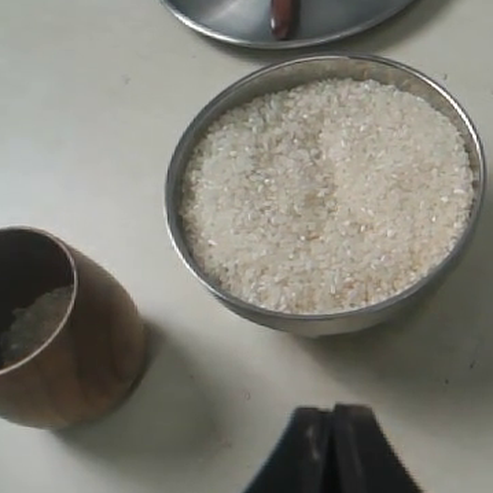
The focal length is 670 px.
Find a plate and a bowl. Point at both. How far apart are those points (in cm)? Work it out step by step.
Plate: at (224, 6), depth ~ 42.5 cm
Bowl: at (289, 74), depth ~ 32.5 cm
Difference across the image ~ 8.6 cm
Depth difference = 42.5 - 32.5 = 10.0 cm
Distance = sqrt(difference across the image**2 + depth difference**2) = sqrt(8.6**2 + 10.0**2) = 13.2 cm
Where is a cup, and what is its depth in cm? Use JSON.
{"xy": [78, 374], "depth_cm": 26.9}
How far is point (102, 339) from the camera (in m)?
0.275
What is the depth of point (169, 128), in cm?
39.5
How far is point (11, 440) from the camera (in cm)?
31.9
